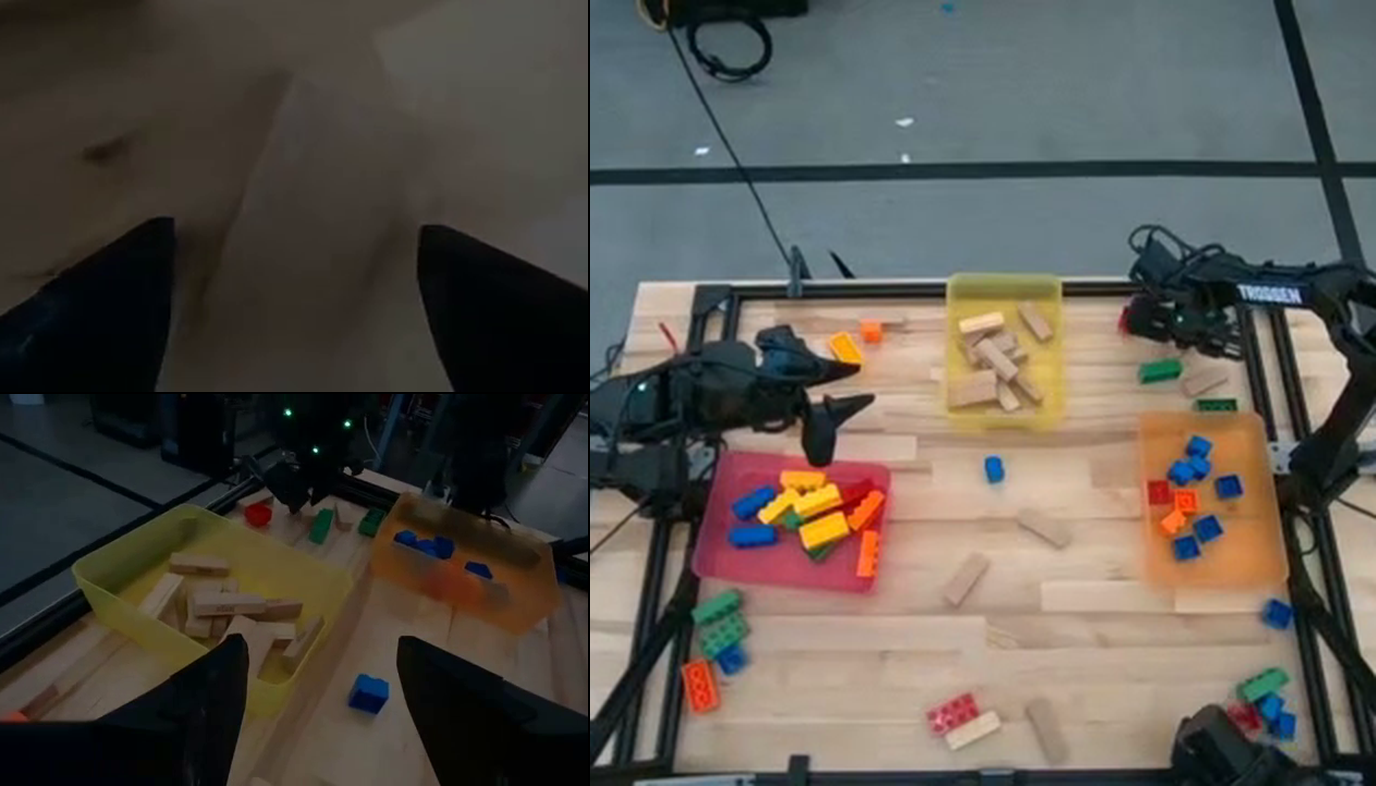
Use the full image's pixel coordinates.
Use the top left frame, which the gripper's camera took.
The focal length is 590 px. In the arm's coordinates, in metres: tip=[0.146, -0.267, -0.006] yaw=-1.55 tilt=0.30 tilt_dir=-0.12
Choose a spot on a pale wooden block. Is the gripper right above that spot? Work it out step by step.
Pale wooden block: at (325, 200)
Spot straight below the gripper: (300, 233)
Gap right in the picture ≈ 0.004 m
Gap up in the picture ≈ 0.006 m
Picture right, in the arm's axes = (cos(yaw), sin(yaw)) = (cos(-1.55), sin(-1.55)) = (0.021, -1.000)
Picture up, in the arm's axes = (-sin(yaw), cos(yaw)) = (1.000, 0.021)
Move = gap right × picture right + gap up × picture up = 0.004 × (0.021, -1.000) + 0.006 × (1.000, 0.021) = (0.006, -0.004) m
Goal = tip + move = (0.146, -0.267) + (0.006, -0.004) = (0.152, -0.271) m
Length of the move = √(0.006² + (-0.004)²) = 0.007 m
Lined up (within 0.02 m)? 0.007 < 0.02, so yes
